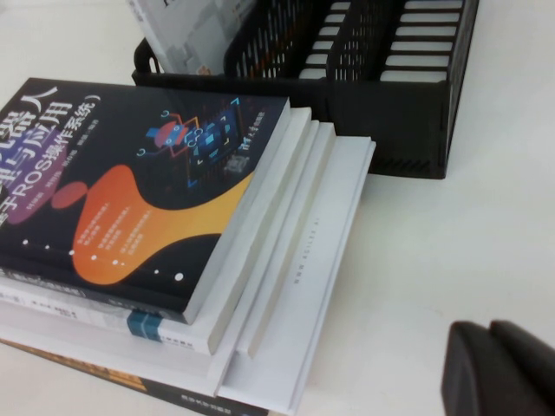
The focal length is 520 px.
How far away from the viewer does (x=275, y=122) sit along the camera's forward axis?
35.6cm

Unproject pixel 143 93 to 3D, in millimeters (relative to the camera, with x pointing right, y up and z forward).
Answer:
(-101, 97, 404)

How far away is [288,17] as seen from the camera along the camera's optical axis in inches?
20.63

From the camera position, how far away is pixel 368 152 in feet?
1.29

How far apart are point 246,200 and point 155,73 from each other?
0.539ft

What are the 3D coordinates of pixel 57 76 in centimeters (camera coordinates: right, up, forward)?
(-26.3, 17.2, 63.9)

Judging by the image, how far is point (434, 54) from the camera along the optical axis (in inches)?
20.10

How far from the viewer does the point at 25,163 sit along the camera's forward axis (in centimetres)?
38.0

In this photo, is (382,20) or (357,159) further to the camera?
(382,20)

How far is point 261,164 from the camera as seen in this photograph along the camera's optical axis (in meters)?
0.34

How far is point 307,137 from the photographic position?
38.4 cm

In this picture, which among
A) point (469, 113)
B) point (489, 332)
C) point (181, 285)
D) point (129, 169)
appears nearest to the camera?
point (489, 332)

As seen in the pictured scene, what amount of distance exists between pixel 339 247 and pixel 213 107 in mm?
136

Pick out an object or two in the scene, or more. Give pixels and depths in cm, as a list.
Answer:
- stand [408, 113]: 37.1 cm

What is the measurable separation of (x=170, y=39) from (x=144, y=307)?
0.23 m

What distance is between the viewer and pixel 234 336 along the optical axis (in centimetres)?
29.6

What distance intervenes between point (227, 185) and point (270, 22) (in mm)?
227

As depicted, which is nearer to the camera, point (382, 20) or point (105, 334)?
point (105, 334)
